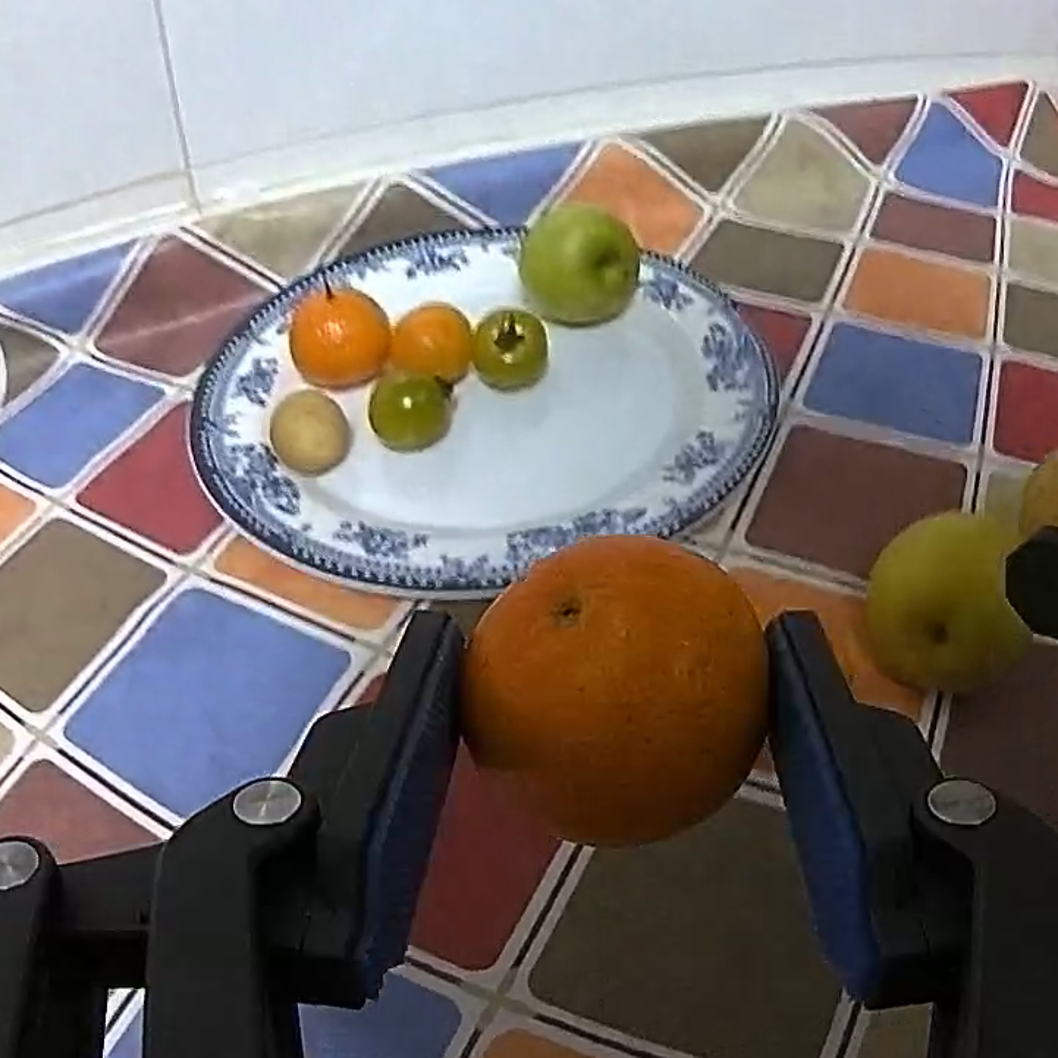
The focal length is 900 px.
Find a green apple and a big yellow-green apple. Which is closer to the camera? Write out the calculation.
Green apple: pixel (575, 263), depth ≈ 35.2 cm
Big yellow-green apple: pixel (939, 600), depth ≈ 21.5 cm
Depths: 21.5 < 35.2
Closer to the camera: big yellow-green apple
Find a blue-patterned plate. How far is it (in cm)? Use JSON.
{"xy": [624, 495], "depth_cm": 28.9}
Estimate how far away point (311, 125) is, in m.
0.40
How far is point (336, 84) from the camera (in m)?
0.39
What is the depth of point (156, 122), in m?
0.36
